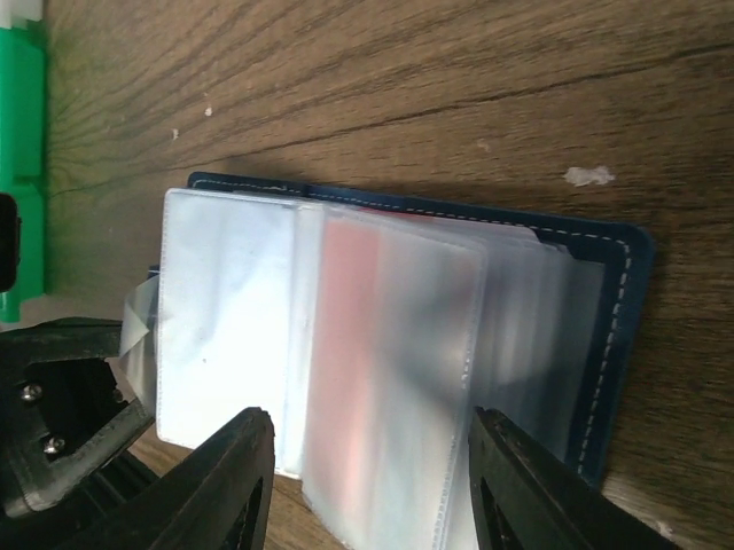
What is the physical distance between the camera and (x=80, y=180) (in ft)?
1.06

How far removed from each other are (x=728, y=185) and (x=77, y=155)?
374 mm

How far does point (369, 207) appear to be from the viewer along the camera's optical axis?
0.13 metres

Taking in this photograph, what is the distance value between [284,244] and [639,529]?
0.369 ft

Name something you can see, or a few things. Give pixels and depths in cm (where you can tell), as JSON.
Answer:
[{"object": "credit card", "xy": [350, 334], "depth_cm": 12.3}, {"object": "clear plastic sleeves", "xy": [231, 309]}]

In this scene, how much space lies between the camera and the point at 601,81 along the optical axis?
8.9cm

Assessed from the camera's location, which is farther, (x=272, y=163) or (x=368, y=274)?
(x=272, y=163)

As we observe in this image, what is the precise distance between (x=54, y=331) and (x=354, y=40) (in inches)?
5.90

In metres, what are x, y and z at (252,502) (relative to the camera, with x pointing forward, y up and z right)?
(0.082, -0.042, -0.021)

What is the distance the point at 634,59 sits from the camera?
8.4 cm

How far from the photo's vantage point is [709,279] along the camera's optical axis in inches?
3.15

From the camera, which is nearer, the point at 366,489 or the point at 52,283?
the point at 366,489

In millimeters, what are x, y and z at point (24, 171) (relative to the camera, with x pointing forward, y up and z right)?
(364, 85, -280)

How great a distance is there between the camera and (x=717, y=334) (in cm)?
8.0

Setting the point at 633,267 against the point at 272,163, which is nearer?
the point at 633,267

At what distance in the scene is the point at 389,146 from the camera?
12.7 cm

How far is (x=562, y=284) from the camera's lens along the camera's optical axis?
0.306 feet

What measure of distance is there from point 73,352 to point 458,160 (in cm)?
15.3
